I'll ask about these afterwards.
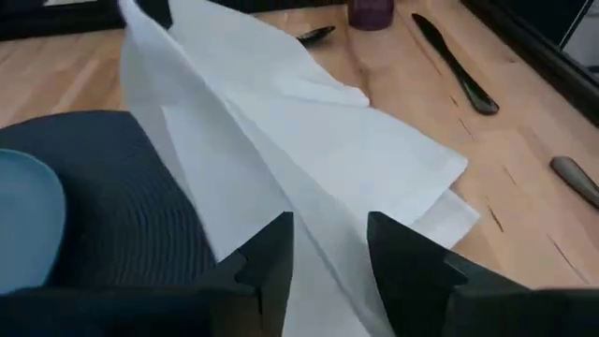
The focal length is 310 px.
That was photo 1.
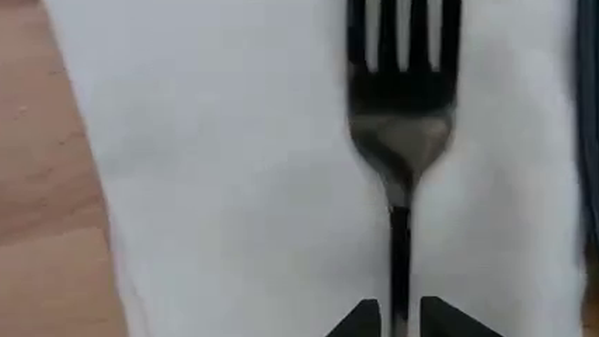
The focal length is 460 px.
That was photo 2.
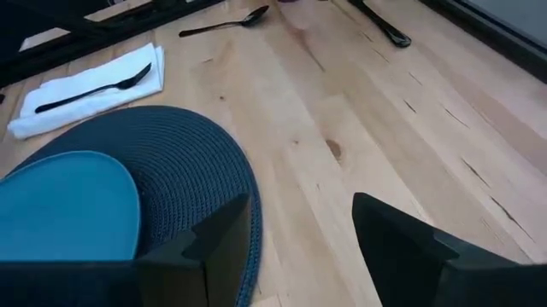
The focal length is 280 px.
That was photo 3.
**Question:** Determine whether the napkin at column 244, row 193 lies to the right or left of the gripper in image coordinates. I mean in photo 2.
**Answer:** Left.

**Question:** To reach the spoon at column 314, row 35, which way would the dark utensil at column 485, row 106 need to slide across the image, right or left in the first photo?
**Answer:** Left.

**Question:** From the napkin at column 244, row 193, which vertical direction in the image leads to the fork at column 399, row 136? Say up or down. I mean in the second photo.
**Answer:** Up.

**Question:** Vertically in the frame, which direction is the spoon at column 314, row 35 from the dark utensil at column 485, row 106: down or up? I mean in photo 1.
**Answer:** Up.

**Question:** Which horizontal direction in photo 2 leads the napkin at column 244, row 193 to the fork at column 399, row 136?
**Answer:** Right.

